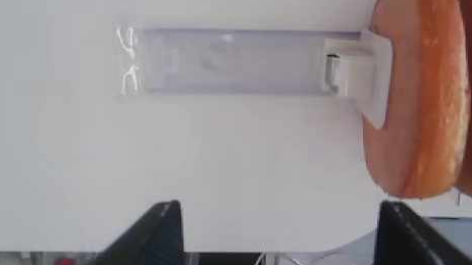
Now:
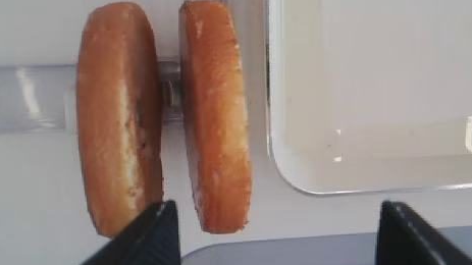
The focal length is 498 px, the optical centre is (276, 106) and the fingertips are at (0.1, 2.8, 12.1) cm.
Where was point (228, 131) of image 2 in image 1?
out of view
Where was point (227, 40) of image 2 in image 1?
out of view
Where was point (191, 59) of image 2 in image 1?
out of view
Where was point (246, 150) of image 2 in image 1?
out of view
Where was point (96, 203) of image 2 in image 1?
[422, 163]
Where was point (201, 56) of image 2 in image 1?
out of view
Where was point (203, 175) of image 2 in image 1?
out of view
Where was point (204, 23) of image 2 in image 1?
out of view
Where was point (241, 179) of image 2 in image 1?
out of view
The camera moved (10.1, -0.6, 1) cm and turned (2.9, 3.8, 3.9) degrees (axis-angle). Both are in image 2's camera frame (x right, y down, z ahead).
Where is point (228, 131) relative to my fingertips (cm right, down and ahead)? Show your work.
In image 1: out of view, so can't triangulate
Depth ≈ 16.4 cm
Right of the camera = (x − centre x) × depth / focal length = (228 − 276) × 16.4 / 498 = -1.6 cm
Down from the camera = (y − centre y) × depth / focal length = (131 − 106) × 16.4 / 498 = 0.8 cm
From the fingertips = (right, down, depth) − fingertips = (-1.6, 0.8, 16.4) − (0.1, 2.8, 12.1) = (-1.7, -2.0, 4.3) cm
Is that point where the fingertips would close? no
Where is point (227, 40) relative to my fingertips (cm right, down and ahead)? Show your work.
In image 1: out of view, so can't triangulate
Depth ≈ 17.3 cm
Right of the camera = (x − centre x) × depth / focal length = (227 − 276) × 17.3 / 498 = -1.7 cm
Down from the camera = (y − centre y) × depth / focal length = (40 − 106) × 17.3 / 498 = -2.3 cm
From the fingertips = (right, down, depth) − fingertips = (-1.7, -2.3, 17.3) − (0.1, 2.8, 12.1) = (-1.8, -5.1, 5.2) cm
Is that point where the fingertips would close? no
